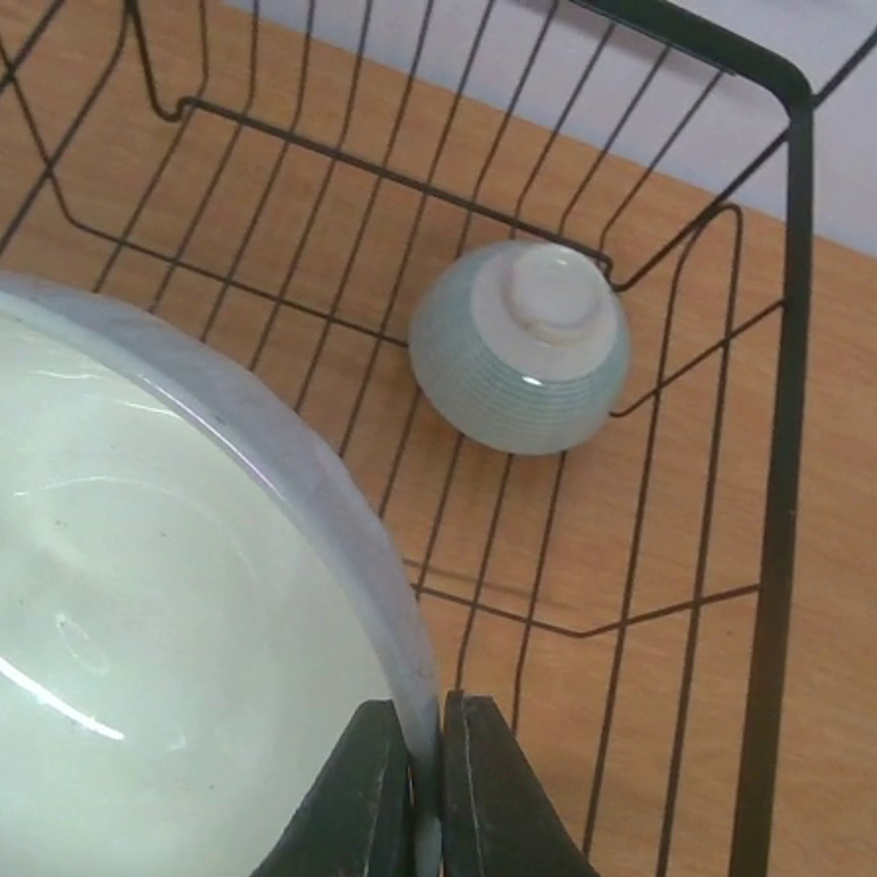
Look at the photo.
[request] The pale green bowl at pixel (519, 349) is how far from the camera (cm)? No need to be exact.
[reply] 34
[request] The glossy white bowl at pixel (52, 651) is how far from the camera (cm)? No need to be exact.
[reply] 14
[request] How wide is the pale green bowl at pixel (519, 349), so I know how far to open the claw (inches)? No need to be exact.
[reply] 4
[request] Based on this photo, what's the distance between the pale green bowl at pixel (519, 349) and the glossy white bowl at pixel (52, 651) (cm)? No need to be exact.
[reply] 25
